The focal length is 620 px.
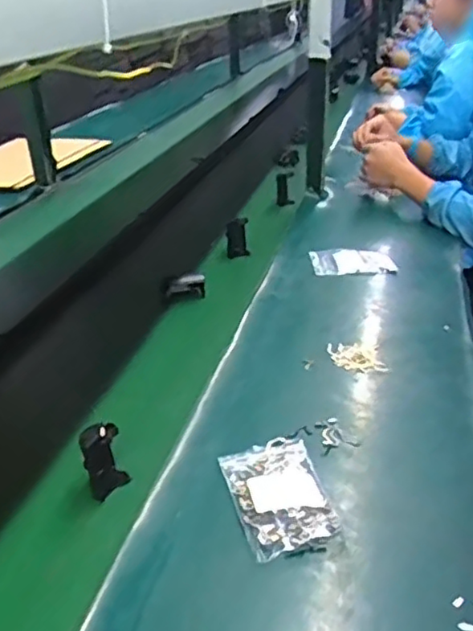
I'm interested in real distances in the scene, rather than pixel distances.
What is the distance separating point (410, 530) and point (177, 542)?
0.753 feet

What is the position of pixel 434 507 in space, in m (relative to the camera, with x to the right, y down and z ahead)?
(0.205, 0.198, 0.619)

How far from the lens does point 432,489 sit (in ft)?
2.111

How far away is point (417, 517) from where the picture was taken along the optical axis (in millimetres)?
607

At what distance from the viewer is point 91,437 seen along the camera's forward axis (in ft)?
2.040

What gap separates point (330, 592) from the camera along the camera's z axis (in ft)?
1.700

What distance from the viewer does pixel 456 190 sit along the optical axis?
1298 mm

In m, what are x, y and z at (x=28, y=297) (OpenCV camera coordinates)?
(-0.449, -0.036, 1.353)

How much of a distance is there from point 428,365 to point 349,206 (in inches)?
25.32

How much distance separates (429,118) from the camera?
74.09 inches

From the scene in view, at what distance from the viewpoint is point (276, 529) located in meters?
0.565

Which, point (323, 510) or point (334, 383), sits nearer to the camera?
point (323, 510)

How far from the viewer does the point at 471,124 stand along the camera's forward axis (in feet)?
5.777

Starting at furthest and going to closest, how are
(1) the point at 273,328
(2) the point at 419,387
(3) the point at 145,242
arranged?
(3) the point at 145,242
(1) the point at 273,328
(2) the point at 419,387

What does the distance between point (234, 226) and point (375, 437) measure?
2.006 ft

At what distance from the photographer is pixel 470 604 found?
506mm

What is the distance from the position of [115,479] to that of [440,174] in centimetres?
129.9

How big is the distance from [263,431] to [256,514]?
0.484 ft

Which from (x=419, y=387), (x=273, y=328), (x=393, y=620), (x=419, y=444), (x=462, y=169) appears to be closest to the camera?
(x=393, y=620)

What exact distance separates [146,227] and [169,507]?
1393 millimetres

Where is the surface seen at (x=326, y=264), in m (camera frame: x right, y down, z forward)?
(0.165, -0.092, 1.148)

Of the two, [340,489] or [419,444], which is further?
[419,444]
